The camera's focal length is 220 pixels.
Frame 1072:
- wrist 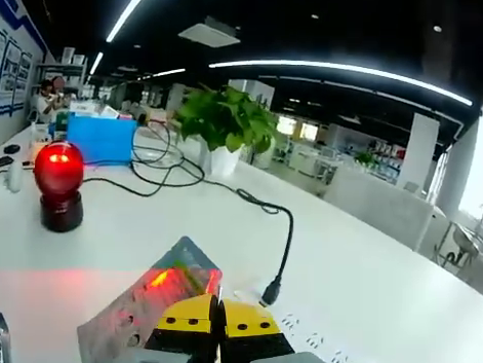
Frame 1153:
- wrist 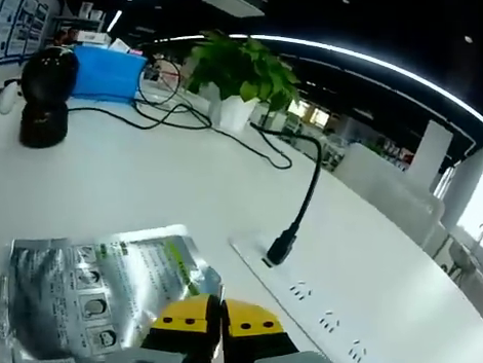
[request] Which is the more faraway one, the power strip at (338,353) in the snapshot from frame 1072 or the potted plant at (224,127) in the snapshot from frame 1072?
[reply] potted plant
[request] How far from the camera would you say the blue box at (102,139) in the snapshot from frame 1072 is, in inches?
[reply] 20.9
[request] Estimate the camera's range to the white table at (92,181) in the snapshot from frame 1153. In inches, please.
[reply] 7.7
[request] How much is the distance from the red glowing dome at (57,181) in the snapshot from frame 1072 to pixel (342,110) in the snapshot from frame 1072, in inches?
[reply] 230.3
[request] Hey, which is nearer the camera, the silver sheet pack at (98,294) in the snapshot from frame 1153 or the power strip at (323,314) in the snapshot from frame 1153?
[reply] silver sheet pack
